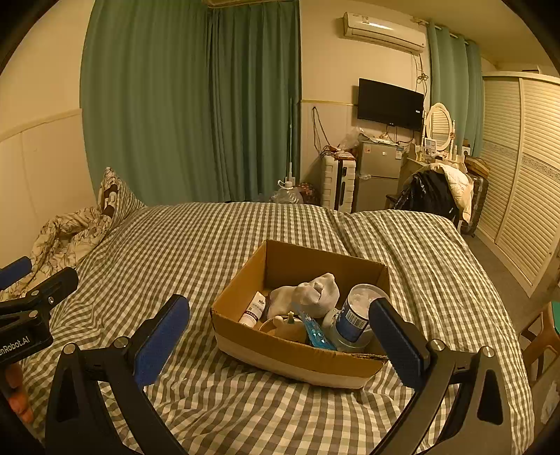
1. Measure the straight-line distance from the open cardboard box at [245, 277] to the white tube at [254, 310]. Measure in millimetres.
68 millimeters
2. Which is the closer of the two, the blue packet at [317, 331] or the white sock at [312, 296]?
The blue packet
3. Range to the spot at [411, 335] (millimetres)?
70 millimeters
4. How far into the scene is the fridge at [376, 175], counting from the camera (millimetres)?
1715 millimeters
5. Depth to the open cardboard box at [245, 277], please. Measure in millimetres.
320 millimeters
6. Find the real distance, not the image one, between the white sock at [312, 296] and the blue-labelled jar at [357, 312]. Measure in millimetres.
92 millimeters
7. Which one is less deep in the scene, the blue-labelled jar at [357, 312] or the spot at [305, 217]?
The blue-labelled jar at [357, 312]
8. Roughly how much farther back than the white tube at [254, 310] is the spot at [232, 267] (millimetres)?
123 millimeters
